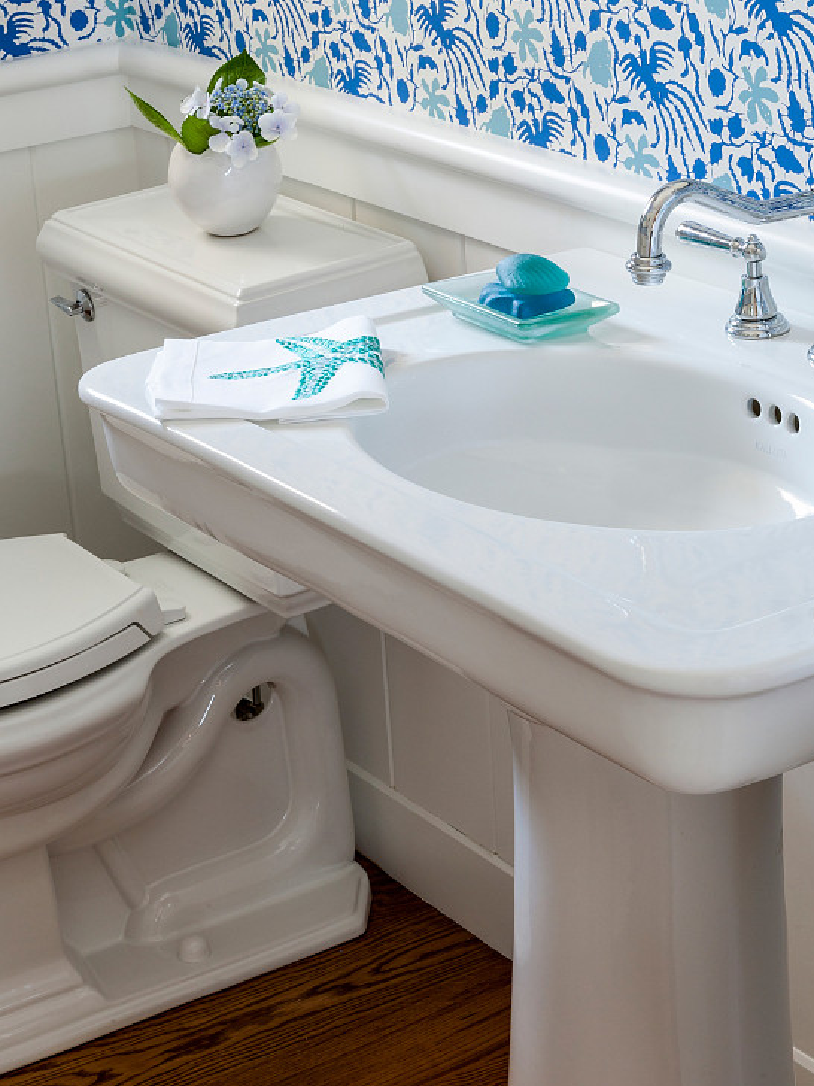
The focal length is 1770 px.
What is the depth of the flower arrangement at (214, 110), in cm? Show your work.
Edge pixels: (128, 90), (294, 122)
Actual span ≈ 18.3 cm
Apparent span = √((294 - 128)² + (122 - 90)²) = 169 px
Distance from the camera = focal length × actual span / apparent span = 1770 × 18.3 / 169 = 191.7 cm
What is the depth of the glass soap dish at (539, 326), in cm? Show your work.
Edge pixels: (421, 288), (595, 325)
Actual span ≈ 14.4 cm
Apparent span = √((595 - 421)² + (325 - 288)²) = 178 px
Distance from the camera = focal length × actual span / apparent span = 1770 × 14.4 / 178 = 143.2 cm
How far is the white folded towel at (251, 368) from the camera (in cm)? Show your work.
Edge pixels: (145, 392), (384, 363)
Actual span ≈ 17.9 cm
Apparent span = √((384 - 145)² + (392 - 363)²) = 241 px
Distance from the camera = focal length × actual span / apparent span = 1770 × 17.9 / 241 = 131.5 cm
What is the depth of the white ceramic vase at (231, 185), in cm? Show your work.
Edge pixels: (168, 181), (281, 181)
Actual span ≈ 12.4 cm
Apparent span = 281 - 168 = 113 px
Distance from the camera = focal length × actual span / apparent span = 1770 × 12.4 / 113 = 194.2 cm
